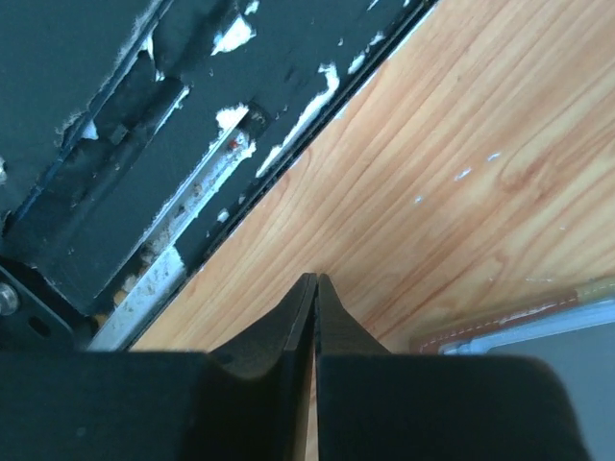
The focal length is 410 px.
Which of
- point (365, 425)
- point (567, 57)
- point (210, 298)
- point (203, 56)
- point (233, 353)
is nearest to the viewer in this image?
point (365, 425)

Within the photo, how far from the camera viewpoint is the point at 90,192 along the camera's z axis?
0.16m

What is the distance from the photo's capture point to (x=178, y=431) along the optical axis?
0.102ft

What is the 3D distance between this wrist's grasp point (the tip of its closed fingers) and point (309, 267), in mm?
6

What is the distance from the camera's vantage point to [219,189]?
152mm

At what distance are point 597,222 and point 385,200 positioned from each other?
6.9 cm

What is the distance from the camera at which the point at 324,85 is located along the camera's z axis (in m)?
0.14

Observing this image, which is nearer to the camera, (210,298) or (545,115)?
(545,115)

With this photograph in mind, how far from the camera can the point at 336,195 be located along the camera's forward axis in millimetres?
143

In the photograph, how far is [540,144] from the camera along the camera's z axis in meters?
0.13

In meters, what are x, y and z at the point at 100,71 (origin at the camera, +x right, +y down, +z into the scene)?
(-0.071, -0.055, 0.146)

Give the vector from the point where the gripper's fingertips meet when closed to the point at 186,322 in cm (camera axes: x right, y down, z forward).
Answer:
(-5.1, 1.8, 1.9)

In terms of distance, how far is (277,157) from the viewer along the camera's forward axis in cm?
14.5

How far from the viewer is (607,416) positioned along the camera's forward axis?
12.9 centimetres

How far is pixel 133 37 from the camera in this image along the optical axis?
0.14 meters

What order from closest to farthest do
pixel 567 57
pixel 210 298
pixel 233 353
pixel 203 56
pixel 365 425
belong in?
pixel 365 425 → pixel 233 353 → pixel 567 57 → pixel 203 56 → pixel 210 298

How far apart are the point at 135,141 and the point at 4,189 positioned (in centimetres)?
5.6

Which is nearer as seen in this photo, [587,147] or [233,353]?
[233,353]

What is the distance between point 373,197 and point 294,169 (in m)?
0.03

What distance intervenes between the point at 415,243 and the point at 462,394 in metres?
0.12

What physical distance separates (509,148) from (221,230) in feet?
0.34

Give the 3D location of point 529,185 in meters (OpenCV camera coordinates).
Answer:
(0.072, -0.015, 0.130)

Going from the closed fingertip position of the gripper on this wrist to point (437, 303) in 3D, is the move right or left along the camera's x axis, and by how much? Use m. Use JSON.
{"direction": "right", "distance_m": 0.044}

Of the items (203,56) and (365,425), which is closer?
(365,425)

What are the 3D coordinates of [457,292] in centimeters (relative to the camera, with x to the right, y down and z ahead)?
(5.3, 2.2, 14.4)

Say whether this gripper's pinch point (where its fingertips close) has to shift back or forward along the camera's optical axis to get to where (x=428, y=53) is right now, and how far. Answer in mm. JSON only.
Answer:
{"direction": "back", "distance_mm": 23}

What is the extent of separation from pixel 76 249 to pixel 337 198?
4.27 inches
